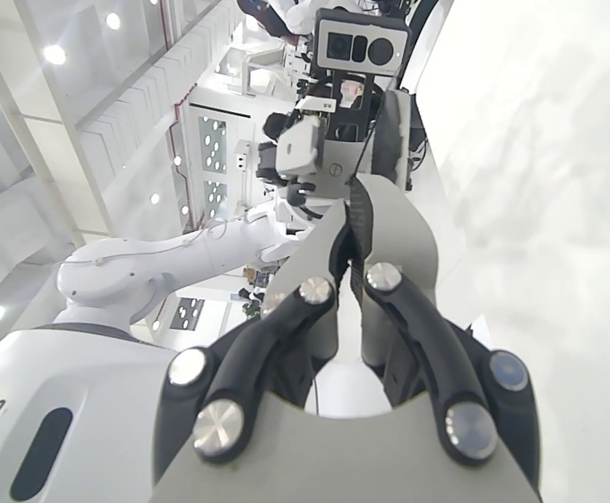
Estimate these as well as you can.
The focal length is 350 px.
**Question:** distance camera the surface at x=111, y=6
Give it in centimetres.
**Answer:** 427.7 cm

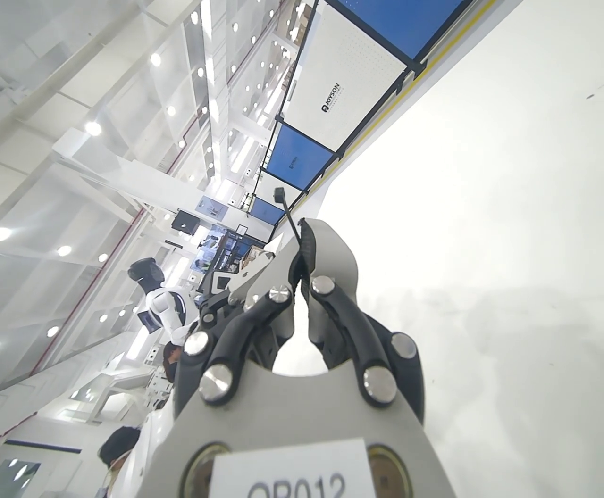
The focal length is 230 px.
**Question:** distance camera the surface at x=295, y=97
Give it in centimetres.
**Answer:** 246.5 cm

